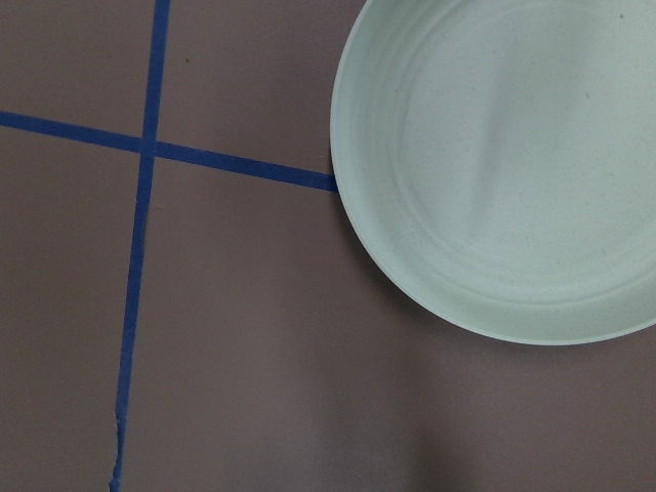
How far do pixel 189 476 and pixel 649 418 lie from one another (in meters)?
0.31

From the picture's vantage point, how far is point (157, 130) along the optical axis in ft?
1.01

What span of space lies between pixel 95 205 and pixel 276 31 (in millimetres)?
168

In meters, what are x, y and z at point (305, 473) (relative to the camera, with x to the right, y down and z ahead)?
(-0.016, 0.162, 0.334)

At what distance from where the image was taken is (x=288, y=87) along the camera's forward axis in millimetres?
288

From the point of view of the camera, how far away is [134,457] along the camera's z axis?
35.8 centimetres

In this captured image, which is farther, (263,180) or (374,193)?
(263,180)

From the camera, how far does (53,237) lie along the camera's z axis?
0.33m

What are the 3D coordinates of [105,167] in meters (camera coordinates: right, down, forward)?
(-0.150, -0.052, 0.318)

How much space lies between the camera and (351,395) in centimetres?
31.8

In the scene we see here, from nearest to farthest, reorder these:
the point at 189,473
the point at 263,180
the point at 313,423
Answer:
the point at 263,180 → the point at 313,423 → the point at 189,473

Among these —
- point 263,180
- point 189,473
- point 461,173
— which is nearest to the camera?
point 461,173

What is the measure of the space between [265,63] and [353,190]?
97mm

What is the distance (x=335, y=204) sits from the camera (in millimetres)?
296

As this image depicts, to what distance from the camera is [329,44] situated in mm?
279

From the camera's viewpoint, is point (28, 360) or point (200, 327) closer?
point (200, 327)

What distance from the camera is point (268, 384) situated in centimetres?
32.7

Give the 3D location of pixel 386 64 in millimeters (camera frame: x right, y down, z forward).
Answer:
(32, -100, 261)

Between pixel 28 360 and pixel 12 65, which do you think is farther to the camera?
pixel 28 360

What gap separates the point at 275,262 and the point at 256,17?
151 mm

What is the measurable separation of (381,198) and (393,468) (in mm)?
187

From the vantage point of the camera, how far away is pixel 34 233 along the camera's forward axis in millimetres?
336

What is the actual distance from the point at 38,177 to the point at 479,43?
300 millimetres
